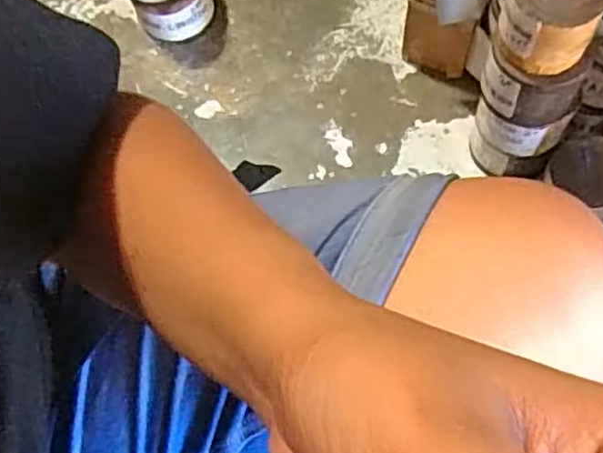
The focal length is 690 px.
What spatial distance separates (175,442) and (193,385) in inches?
1.34

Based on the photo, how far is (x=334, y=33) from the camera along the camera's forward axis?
2.292ft

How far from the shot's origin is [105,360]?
0.376 metres

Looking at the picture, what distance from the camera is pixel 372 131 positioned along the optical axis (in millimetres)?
651

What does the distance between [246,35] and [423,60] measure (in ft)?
0.582

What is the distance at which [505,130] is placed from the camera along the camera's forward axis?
54.7 centimetres

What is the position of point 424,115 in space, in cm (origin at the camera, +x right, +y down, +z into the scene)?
(11.7, -10.3, 66.0)

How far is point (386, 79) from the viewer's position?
672 mm

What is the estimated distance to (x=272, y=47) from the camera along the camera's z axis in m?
0.700

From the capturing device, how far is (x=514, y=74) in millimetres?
483

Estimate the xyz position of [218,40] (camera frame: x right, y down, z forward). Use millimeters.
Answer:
(-81, -183, 712)

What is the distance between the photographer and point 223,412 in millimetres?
359

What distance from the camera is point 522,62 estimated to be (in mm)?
471

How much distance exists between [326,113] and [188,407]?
14.62 inches

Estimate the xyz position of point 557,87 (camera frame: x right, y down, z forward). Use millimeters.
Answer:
(178, -95, 481)
